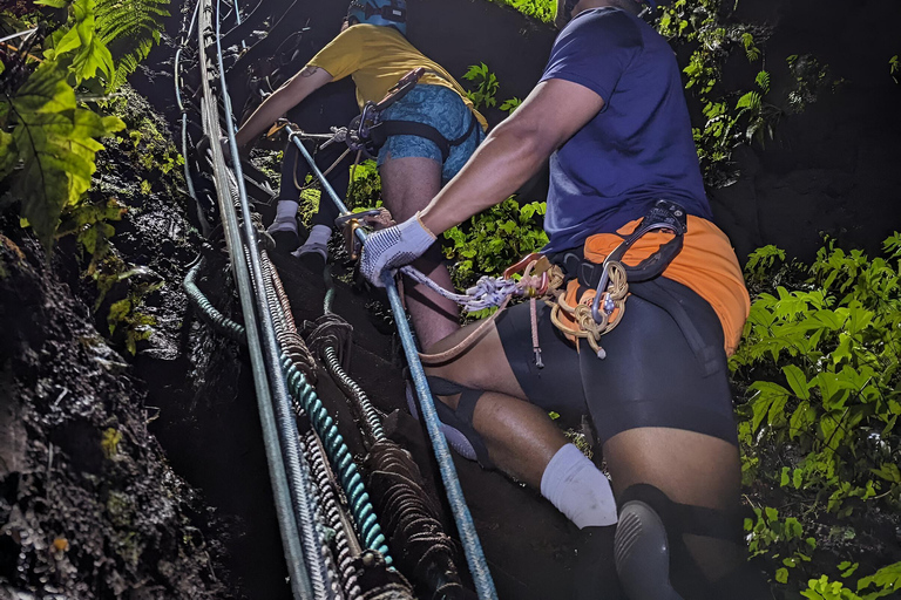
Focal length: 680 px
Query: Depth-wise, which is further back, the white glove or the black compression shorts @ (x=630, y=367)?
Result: the white glove
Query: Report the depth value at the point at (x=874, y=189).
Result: about 211 centimetres
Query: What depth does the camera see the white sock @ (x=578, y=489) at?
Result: about 143 centimetres
